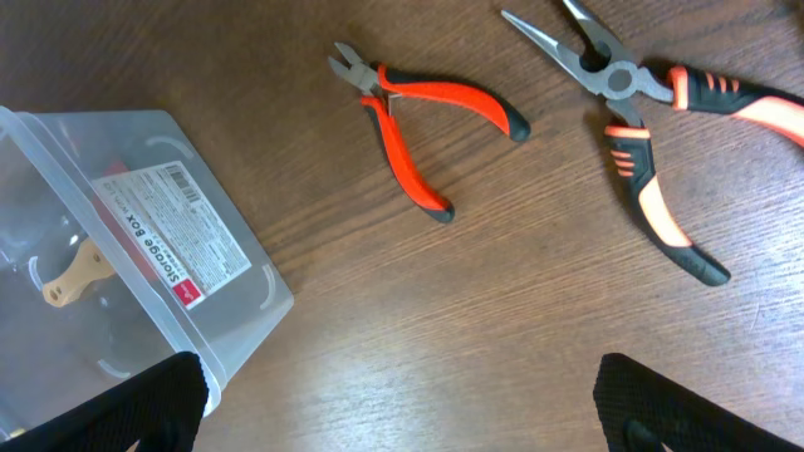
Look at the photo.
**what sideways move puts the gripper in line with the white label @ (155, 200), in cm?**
Probably 14.0 cm to the left.

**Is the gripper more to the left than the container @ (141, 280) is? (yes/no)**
No

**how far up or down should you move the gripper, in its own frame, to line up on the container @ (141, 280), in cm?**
It's 3.9 cm down.

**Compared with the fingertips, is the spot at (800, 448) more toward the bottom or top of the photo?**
The spot at (800, 448) is nearer the bottom of the photo than the fingertips.

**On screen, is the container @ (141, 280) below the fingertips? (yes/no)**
No.

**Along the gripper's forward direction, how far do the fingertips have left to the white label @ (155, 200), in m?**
0.144 m or so.

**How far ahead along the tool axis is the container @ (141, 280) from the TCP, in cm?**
10.1 cm along the approach axis.

